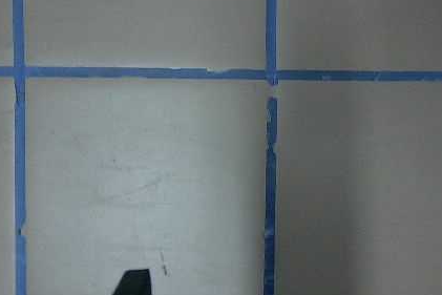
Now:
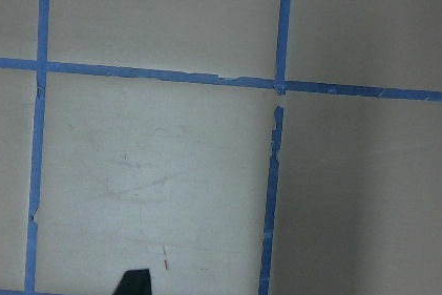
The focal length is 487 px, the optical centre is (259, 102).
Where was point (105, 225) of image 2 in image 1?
[97, 233]
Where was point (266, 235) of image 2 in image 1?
[267, 232]
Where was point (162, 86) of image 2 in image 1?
[148, 84]
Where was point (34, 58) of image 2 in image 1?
[10, 63]
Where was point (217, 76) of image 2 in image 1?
[206, 70]
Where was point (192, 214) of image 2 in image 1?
[189, 216]
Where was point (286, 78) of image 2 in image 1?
[277, 67]
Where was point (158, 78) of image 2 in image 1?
[143, 75]
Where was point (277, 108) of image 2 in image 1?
[270, 99]
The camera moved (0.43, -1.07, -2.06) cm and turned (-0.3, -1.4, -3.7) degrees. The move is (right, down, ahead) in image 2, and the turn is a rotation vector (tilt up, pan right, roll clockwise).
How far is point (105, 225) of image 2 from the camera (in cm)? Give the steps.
In image 1: (97, 233)
Lens distortion: small
With the camera's turn undone = (97, 233) rotated by (0.3, 1.4, 3.7) degrees = (102, 219)
Shift in y = 219 - 225 = -6 px, too small to triangulate
Depth ≈ 50.5 cm
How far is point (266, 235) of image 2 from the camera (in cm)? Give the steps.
In image 1: (267, 232)
Lens distortion: small
With the camera's turn undone = (267, 232) rotated by (0.3, 1.4, 3.7) degrees = (271, 230)
Shift in x = 271 - 266 = 5 px, too small to triangulate
Depth ≈ 50.8 cm
